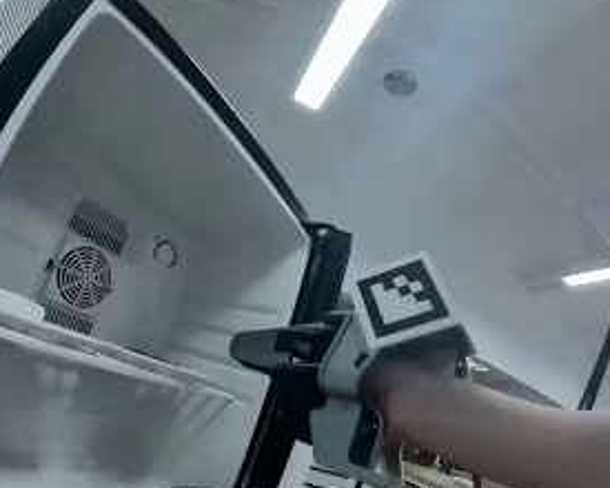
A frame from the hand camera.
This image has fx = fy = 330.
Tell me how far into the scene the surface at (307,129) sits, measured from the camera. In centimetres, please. 318.1 cm
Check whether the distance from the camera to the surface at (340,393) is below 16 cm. No
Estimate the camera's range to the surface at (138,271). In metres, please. 0.454 m
